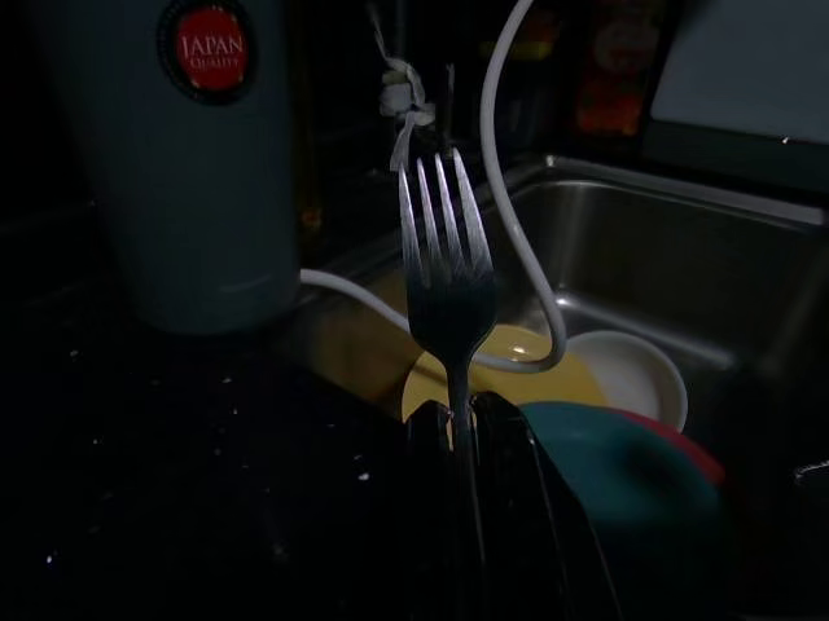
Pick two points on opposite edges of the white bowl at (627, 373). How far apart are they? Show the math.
True size ≈ 11.2 cm
Edges: (579, 356), (685, 393)
Size in the image = sqrt((685 - 579)^2 + (393 - 356)^2) = 112 px
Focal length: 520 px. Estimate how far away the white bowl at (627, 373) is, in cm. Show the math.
Depth = focal length * true size / size in the image = 520 * 11.2 / 112 = 52.0 cm
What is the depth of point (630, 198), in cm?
61.3
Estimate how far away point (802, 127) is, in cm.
70.0
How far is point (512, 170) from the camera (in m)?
0.615
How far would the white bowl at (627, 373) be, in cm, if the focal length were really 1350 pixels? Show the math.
Depth = focal length * true size / size in the image = 1350 * 11.2 / 112 = 135.0 cm
